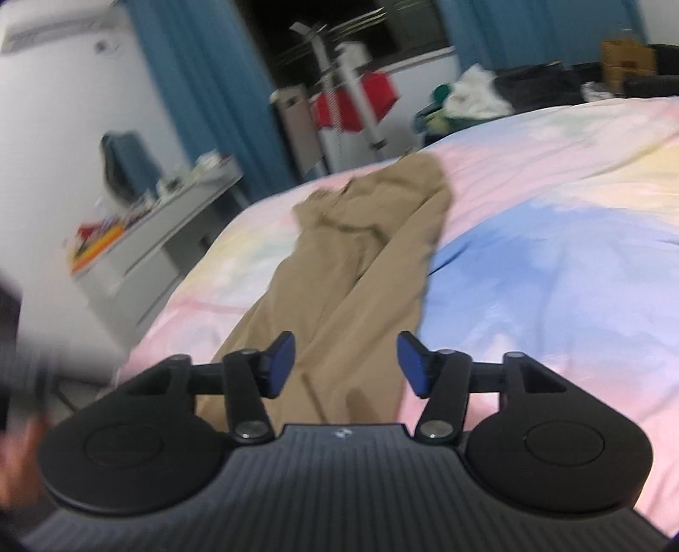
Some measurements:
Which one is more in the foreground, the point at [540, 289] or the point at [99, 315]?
Of the point at [540, 289] and the point at [99, 315], the one in front from the camera's view is the point at [540, 289].

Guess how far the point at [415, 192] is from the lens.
The camera is separated from the point at [415, 192] by 0.460 meters.

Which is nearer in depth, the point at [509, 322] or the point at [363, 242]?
In this photo, of the point at [509, 322] and the point at [363, 242], the one closer to the camera is the point at [509, 322].

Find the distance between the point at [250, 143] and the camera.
The image puts the point at [250, 143] at a depth of 1.975 meters.

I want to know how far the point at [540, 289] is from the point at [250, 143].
The point at [540, 289] and the point at [250, 143] sit about 2.104 meters from each other.

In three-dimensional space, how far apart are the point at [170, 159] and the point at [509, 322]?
The real-world distance between the point at [170, 159] and the point at [509, 322] is approximately 2.341 meters.

